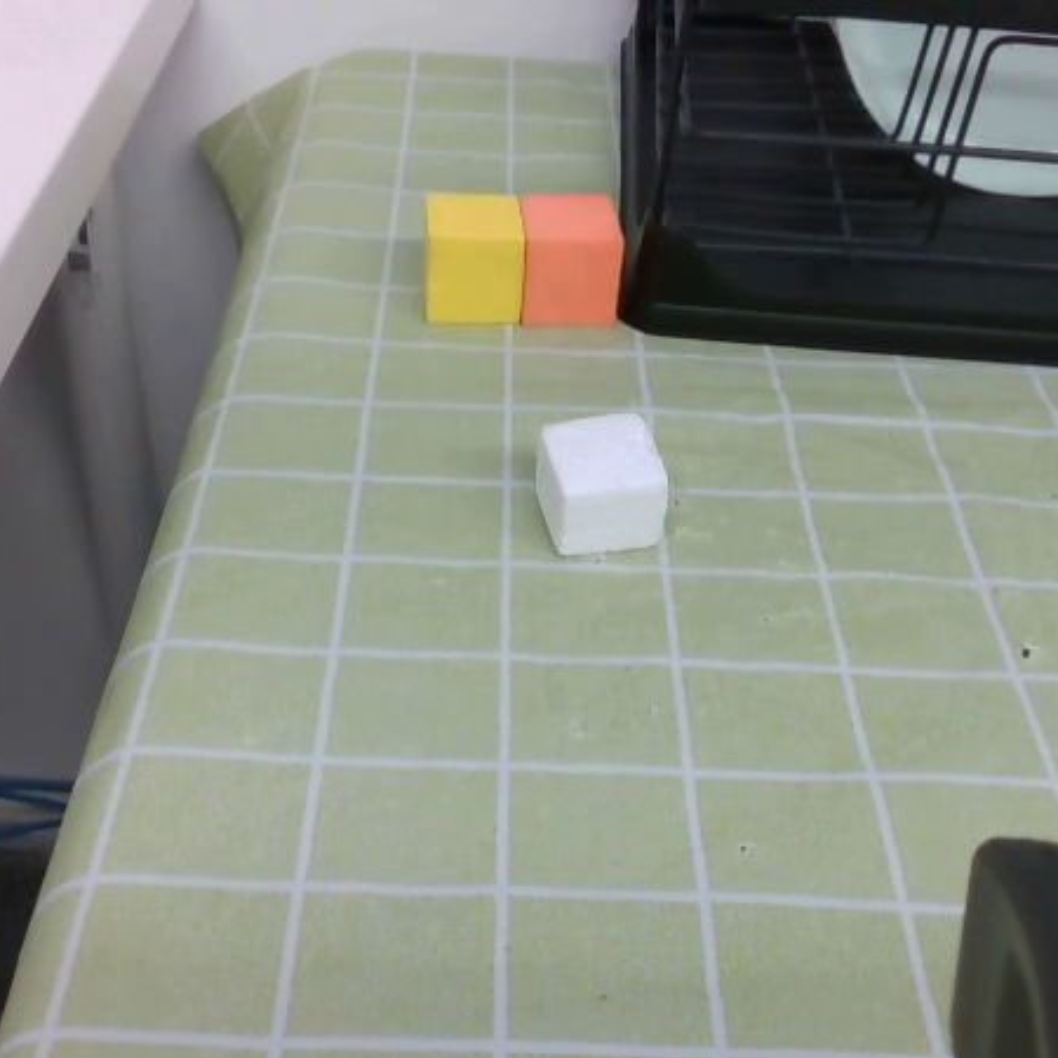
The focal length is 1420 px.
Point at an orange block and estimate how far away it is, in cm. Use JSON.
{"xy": [572, 257], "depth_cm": 53.5}
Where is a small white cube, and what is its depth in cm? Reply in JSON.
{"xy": [603, 483], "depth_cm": 43.6}
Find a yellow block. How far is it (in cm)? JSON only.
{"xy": [473, 257], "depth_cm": 53.2}
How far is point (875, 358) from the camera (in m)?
0.551
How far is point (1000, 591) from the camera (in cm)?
45.2
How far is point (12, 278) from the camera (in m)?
0.511
